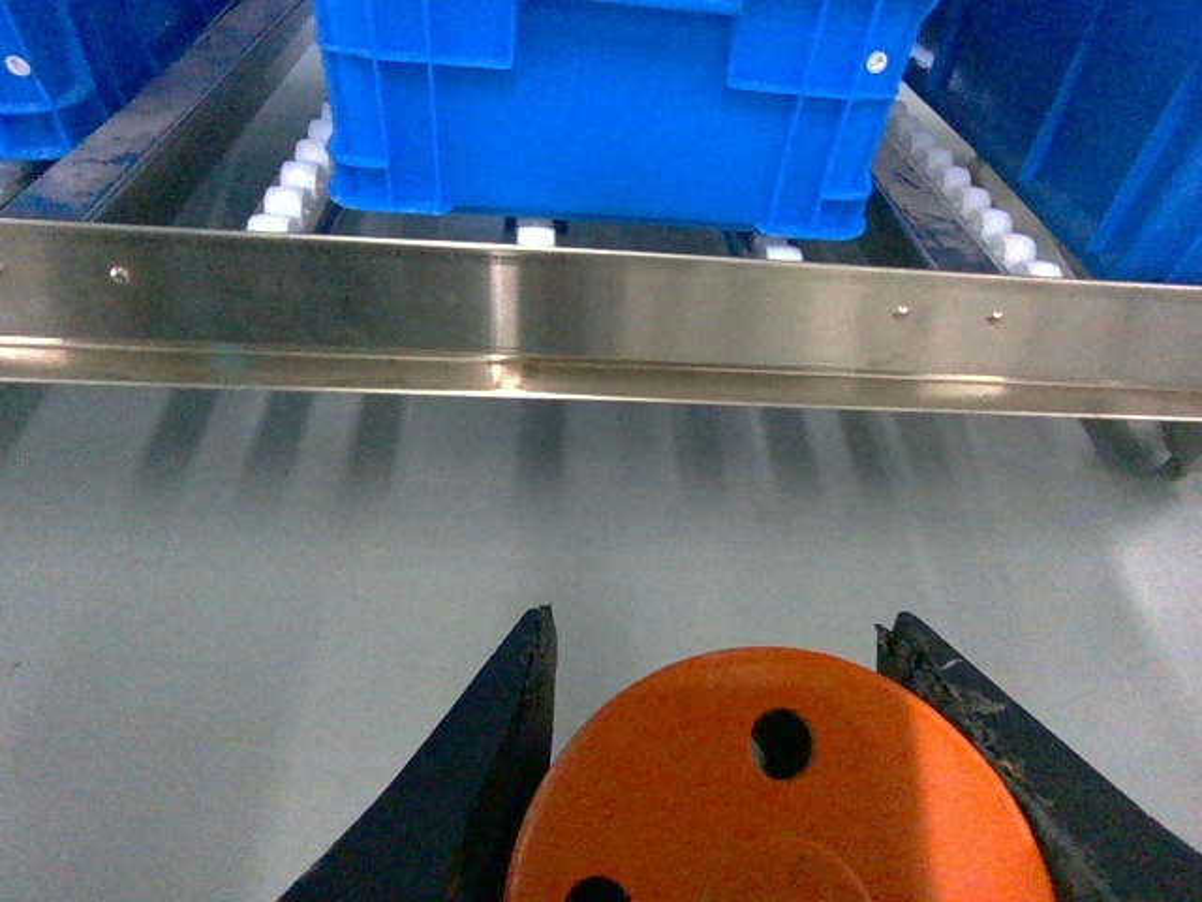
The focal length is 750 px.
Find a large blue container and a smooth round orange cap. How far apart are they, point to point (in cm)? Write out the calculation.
Large blue container: pixel (733, 113), depth ≈ 40.0 cm
Smooth round orange cap: pixel (748, 775), depth ≈ 6.4 cm
Offset across the image ≈ 22.3 cm
Depth offset = 40.0 - 6.4 = 33.6 cm
Distance = √(offset across the image² + depth offset²) = √(22.3² + 33.6²) = 40.3 cm
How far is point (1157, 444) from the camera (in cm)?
72.1
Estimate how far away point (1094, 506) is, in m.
0.806
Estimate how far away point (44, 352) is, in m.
0.401
